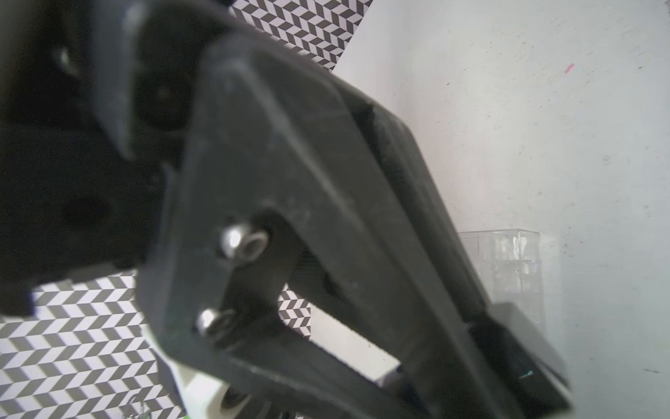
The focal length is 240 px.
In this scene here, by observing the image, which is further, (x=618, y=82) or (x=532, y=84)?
(x=532, y=84)

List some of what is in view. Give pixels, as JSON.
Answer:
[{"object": "clear organizer", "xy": [509, 262]}, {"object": "glossy black lipstick", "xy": [517, 349]}]

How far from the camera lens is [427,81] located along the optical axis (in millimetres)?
337

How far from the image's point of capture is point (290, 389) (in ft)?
0.15

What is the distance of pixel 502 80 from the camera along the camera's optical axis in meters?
0.24

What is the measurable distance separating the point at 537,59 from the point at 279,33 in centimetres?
57.4

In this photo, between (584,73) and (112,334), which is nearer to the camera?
(584,73)

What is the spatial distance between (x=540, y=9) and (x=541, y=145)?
12.0cm

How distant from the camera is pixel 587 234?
0.561 feet

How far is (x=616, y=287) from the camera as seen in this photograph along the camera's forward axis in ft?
0.50

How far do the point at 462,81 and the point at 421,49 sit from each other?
103 millimetres

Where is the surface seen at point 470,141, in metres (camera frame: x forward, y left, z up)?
(0.269, -0.155, 0.072)

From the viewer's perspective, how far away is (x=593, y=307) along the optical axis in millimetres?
163

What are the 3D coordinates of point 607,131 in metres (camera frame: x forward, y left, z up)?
(0.168, -0.203, 0.055)

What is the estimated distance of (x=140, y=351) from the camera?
531 millimetres

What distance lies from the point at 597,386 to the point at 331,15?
694 mm

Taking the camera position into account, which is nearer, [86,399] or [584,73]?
[584,73]

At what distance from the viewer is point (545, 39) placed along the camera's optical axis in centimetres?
21.3
